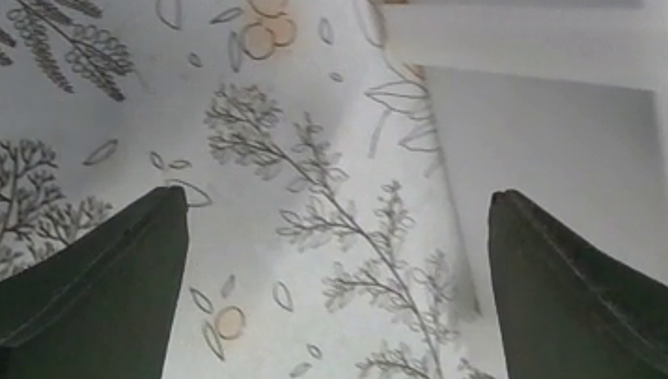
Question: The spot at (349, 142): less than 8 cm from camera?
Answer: No.

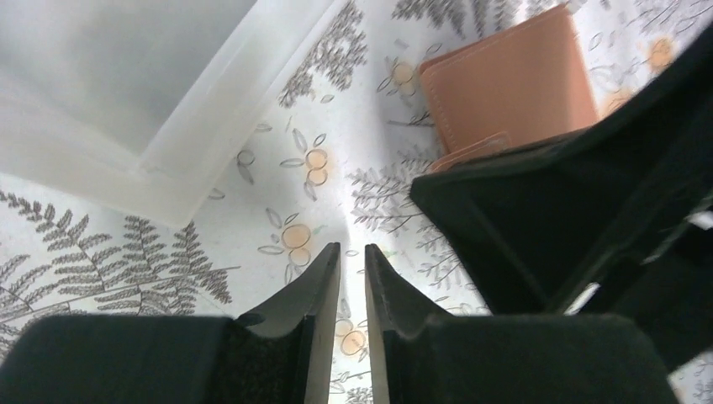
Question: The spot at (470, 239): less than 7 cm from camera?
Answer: No.

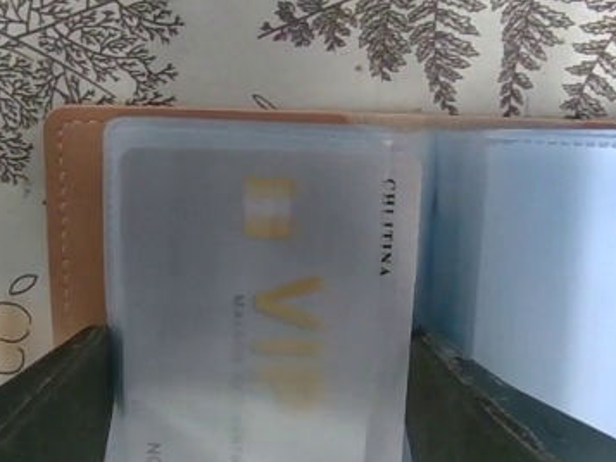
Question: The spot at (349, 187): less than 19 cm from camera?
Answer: Yes.

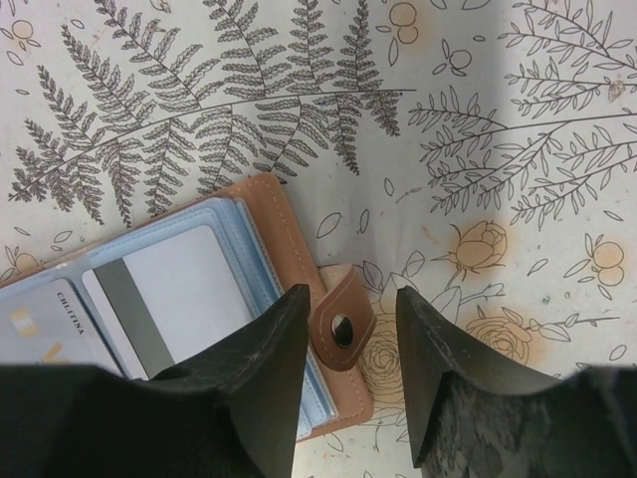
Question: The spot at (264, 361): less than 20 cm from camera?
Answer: Yes.

